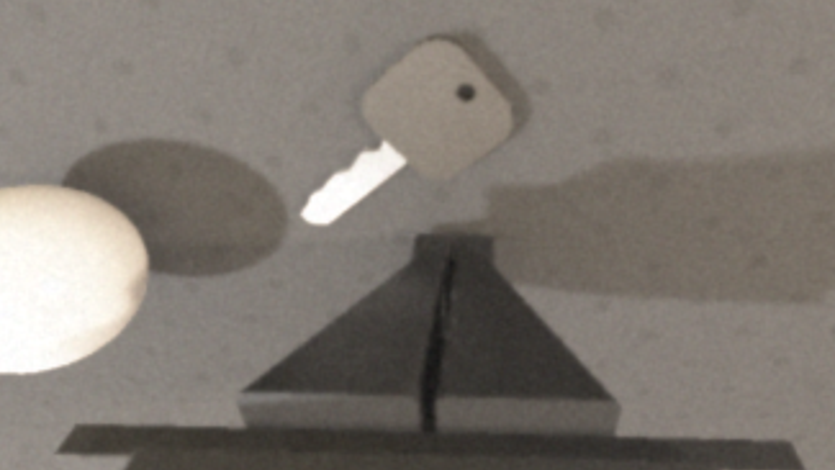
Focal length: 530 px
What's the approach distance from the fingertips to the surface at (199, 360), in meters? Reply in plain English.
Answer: Counting only the direction the gripper points, the surface at (199, 360) is ahead of the jaw tips by 0.005 meters.
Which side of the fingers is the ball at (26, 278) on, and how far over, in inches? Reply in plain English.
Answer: Seen from the wrist camera, the ball at (26, 278) is offset from the fingertips by 3.2 inches to the left.
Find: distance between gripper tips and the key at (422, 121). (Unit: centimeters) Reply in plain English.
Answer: The separation between the fingertips and the key at (422, 121) measures 3.9 centimeters.
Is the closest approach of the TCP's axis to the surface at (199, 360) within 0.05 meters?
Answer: No.
